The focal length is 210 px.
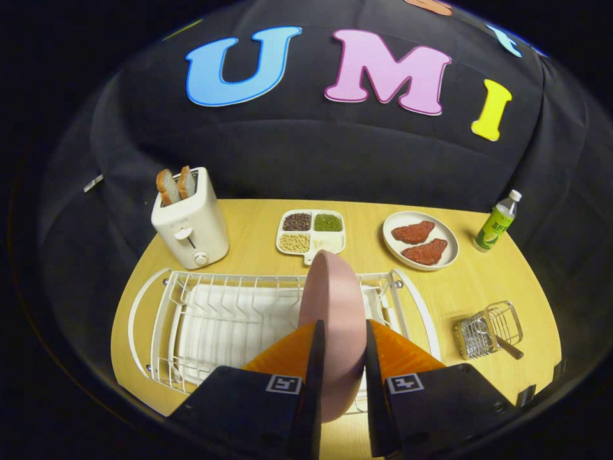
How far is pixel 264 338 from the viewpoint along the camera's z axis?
0.304 meters

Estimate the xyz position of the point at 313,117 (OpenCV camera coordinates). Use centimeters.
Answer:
(0.4, -33.6, 47.2)

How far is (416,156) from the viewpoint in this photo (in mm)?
546

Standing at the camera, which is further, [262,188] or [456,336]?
[262,188]

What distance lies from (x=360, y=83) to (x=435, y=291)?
600 mm

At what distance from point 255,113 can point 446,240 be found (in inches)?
24.65

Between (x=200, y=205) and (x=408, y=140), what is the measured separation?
1.866 feet

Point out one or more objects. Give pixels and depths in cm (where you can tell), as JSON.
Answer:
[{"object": "white wire dish rack", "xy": [232, 319]}, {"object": "cream toaster", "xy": [191, 225], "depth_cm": 34.1}, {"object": "plate", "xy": [334, 319]}, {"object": "light wooden table", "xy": [493, 281], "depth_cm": 34.7}, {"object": "small wire basket", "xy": [489, 330]}, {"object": "spoon", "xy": [509, 349]}]

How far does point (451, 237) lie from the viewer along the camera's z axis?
0.444 m

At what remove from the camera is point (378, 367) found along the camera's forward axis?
74 mm

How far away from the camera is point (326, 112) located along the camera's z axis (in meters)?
0.461

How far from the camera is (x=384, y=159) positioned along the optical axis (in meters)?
0.561

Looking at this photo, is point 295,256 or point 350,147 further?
point 350,147

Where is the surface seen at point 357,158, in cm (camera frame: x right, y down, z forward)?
(13.8, -24.0, 56.0)

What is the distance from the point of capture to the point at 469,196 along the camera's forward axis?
2.167ft

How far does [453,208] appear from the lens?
70.7cm

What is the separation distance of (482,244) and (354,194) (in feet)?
1.418

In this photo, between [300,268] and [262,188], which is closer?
[300,268]
